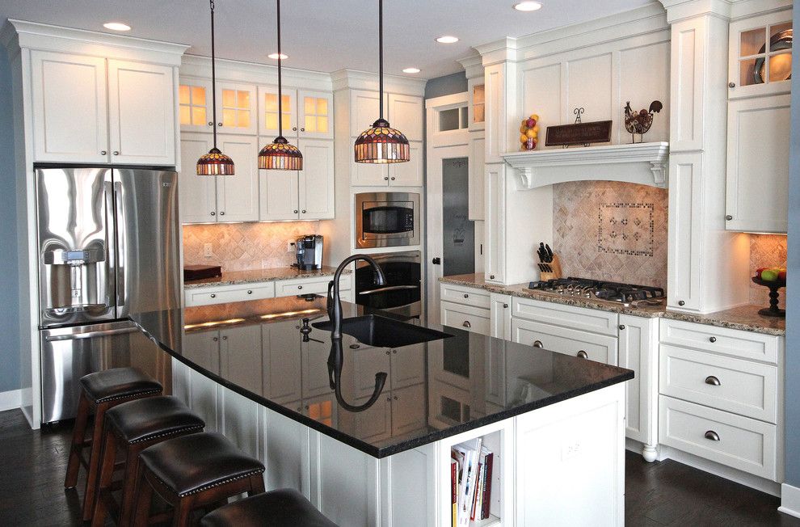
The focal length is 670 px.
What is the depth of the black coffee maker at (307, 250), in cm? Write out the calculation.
Edge pixels: (309, 235), (309, 270)
Real size ≈ 31.2 cm
Apparent size = 270 - 235 = 35 px
Depth = focal length · real size / apparent size = 670 · 31.2 / 35 = 597.3 cm
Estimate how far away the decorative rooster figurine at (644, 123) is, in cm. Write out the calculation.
Edge pixels: (660, 101), (632, 143)
Real size ≈ 29.5 cm
Apparent size = √((660 - 632)² + (143 - 101)²) = 50 px
Depth = focal length · real size / apparent size = 670 · 29.5 / 50 = 395.3 cm
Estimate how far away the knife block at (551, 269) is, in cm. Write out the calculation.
Edge pixels: (554, 255), (558, 279)
Real size ≈ 17.5 cm
Apparent size = √((558 - 554)² + (279 - 255)²) = 24 px
Depth = focal length · real size / apparent size = 670 · 17.5 / 24 = 488.5 cm
